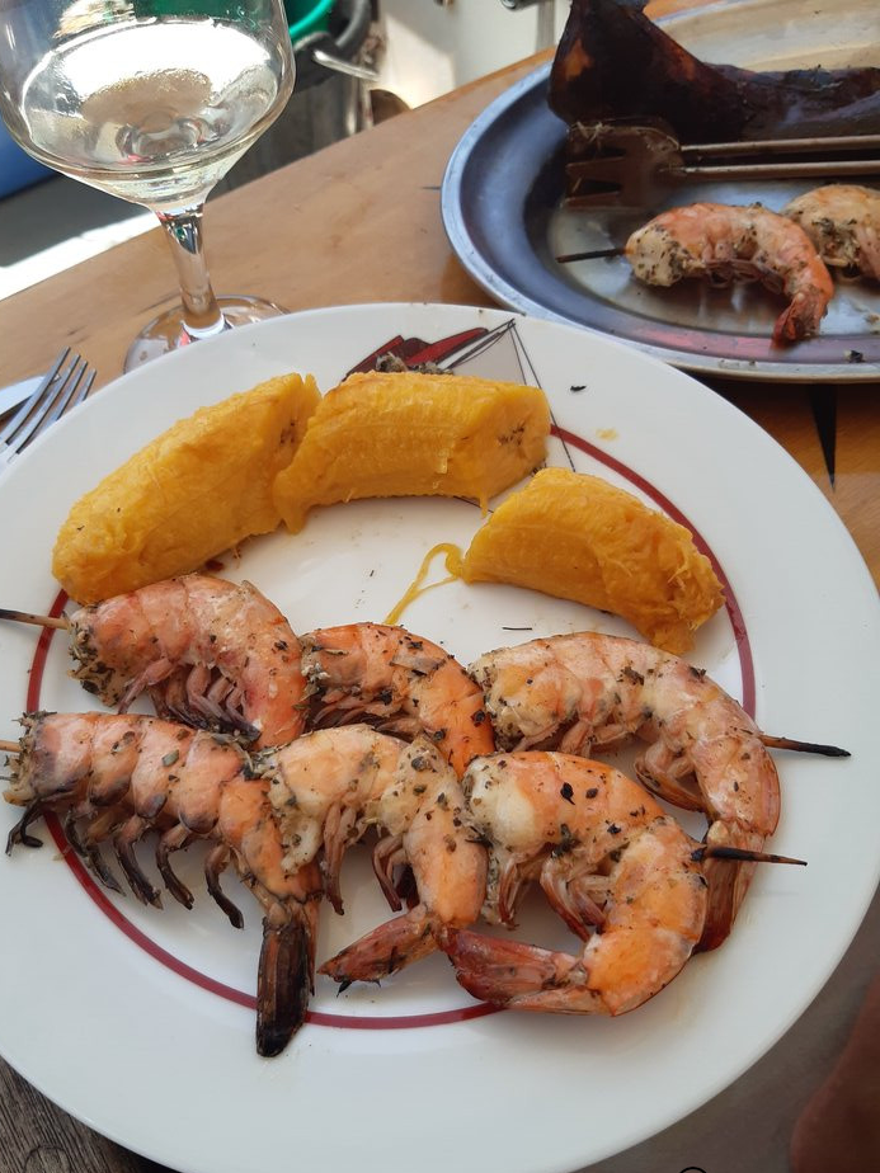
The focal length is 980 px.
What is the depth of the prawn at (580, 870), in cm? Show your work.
Endpoints: (575, 756), (575, 1013)
Physical span ~ 5.8 cm
Apparent span = 1013 - 756 = 257 px
Depth = focal length * physical span / apparent span = 980 * 5.8 / 257 = 22.1 cm
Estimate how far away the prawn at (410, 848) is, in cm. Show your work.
Endpoints: (319, 729), (399, 971)
Physical span ~ 6.0 cm
Apparent span = sqrt((399 - 319)**2 + (971 - 729)**2) = 255 px
Depth = focal length * physical span / apparent span = 980 * 6.0 / 255 = 23.1 cm
